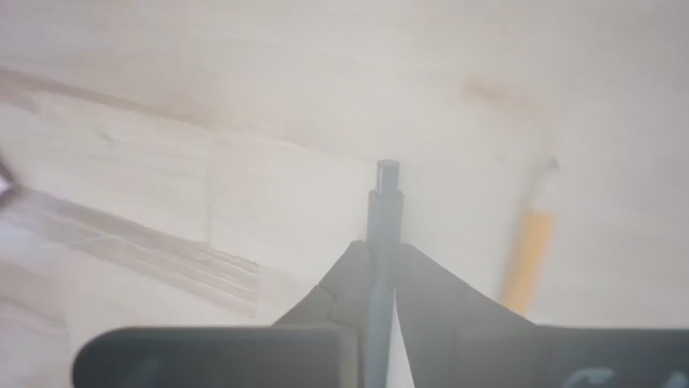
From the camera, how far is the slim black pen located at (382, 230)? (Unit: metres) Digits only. 0.09
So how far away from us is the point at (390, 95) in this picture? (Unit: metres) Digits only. 0.08
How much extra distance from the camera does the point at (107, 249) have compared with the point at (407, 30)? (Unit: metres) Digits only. 0.04
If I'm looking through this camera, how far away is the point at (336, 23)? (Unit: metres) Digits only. 0.08
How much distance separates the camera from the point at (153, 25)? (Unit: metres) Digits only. 0.09
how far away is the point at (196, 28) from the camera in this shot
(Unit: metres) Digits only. 0.09
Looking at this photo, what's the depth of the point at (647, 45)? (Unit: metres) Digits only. 0.07
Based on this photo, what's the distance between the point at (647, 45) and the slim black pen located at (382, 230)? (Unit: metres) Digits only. 0.07
